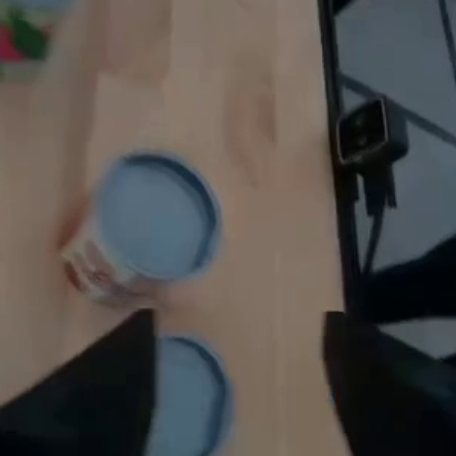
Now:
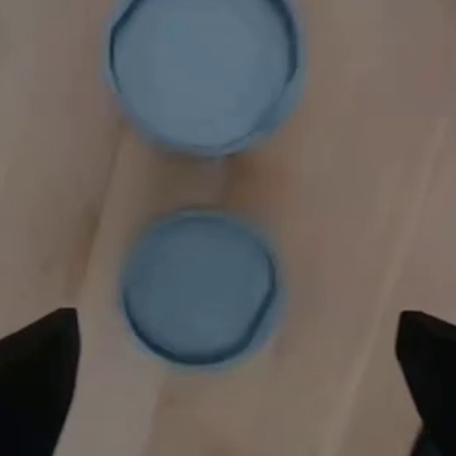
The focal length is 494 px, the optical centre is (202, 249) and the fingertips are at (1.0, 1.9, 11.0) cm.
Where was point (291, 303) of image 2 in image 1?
[237, 396]
